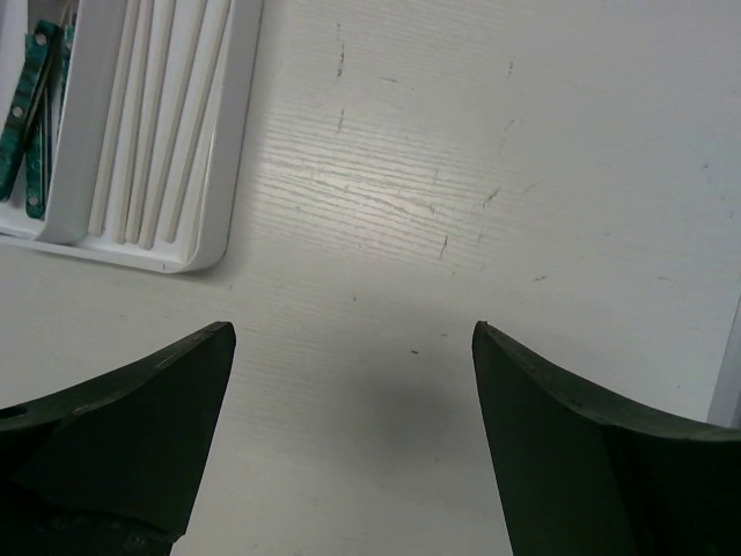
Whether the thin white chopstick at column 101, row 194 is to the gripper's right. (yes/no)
No
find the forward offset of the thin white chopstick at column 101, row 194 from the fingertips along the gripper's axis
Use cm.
14.7 cm from the fingertips.
